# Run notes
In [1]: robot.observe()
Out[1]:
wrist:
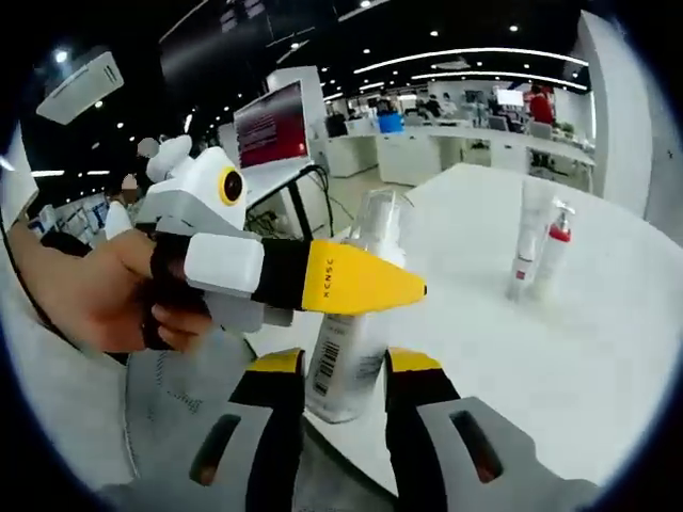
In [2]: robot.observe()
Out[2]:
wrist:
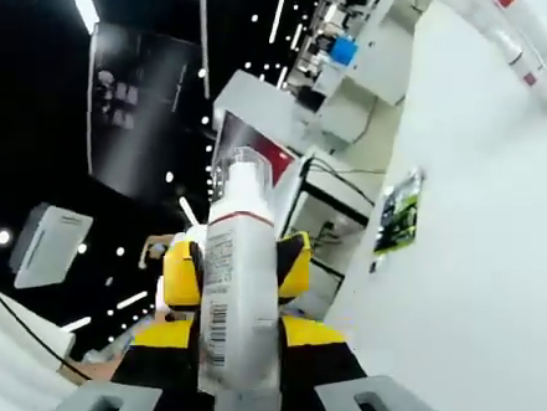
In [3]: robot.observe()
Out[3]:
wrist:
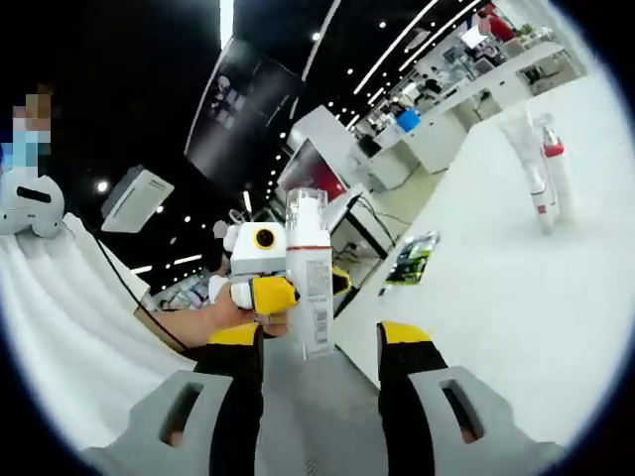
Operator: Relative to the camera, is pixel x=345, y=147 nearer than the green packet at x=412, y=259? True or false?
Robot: false
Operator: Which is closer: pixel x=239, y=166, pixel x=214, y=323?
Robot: pixel x=214, y=323
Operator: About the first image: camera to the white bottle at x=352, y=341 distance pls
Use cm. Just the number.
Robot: 9.0
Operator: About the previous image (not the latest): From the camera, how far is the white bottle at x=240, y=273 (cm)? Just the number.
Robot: 9.7
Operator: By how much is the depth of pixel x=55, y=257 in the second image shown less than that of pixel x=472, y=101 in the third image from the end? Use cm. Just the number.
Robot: 182.1
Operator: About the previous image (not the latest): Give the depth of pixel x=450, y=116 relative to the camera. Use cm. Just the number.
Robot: 38.7
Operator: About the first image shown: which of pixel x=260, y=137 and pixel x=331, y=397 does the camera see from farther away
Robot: pixel x=260, y=137
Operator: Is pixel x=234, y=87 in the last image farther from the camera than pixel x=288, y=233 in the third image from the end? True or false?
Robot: false
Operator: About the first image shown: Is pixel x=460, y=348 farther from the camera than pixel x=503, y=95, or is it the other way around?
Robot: pixel x=503, y=95
